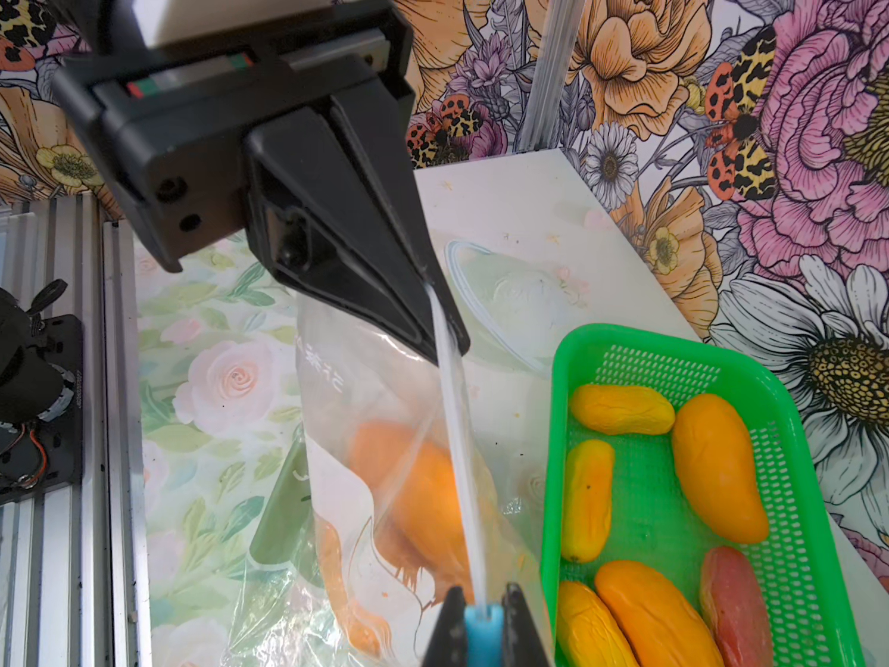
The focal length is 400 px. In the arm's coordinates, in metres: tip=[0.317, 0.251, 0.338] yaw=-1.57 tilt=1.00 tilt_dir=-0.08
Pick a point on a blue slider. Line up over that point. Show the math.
Blue slider: pixel (484, 636)
Going straight down, the gripper lands at: (438, 622)
Error right in the picture ≈ -0.002 m
Error up in the picture ≈ -0.007 m
Picture right, in the arm's axes = (cos(yaw), sin(yaw)) = (cos(-1.57), sin(-1.57)) = (0.001, -1.000)
Picture up, in the arm's axes = (-sin(yaw), cos(yaw)) = (1.000, 0.001)
Move = error right × picture right + error up × picture up = -0.002 × (0.001, -1.000) + (-0.007) × (1.000, 0.001) = (-0.007, 0.002) m
Goal = tip + move = (0.317, 0.251) + (-0.007, 0.002) = (0.310, 0.253) m
Distance to move = √((-0.007)² + 0.002²) = 0.007 m
Lined up already (within 0.02 m)? 0.007 < 0.02, so yes
